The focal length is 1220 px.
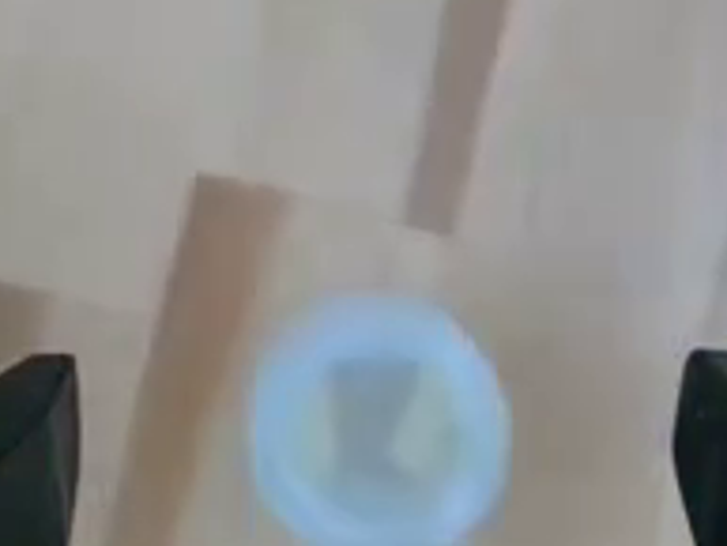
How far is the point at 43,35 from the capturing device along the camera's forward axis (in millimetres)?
204

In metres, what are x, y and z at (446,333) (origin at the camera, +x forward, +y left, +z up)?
(0.206, -0.013, -0.010)

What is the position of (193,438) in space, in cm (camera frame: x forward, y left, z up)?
(20.5, 2.9, -2.8)

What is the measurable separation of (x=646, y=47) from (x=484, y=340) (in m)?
0.056

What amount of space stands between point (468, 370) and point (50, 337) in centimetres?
7.0

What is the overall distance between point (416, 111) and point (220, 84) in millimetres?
33

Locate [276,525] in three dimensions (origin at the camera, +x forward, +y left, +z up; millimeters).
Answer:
(205, 15, -42)

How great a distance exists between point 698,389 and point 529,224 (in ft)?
0.337

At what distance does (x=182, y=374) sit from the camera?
0.205 meters

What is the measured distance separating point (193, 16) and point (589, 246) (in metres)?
0.077

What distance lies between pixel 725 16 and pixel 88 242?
0.373ft

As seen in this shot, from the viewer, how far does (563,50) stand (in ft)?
0.680

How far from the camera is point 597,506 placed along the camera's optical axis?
0.207m

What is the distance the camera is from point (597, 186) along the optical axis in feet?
0.680

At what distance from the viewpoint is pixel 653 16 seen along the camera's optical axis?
20.8 centimetres

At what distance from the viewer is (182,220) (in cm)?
20.5

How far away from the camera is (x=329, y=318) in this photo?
0.205 meters

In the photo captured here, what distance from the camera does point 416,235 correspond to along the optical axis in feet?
0.676
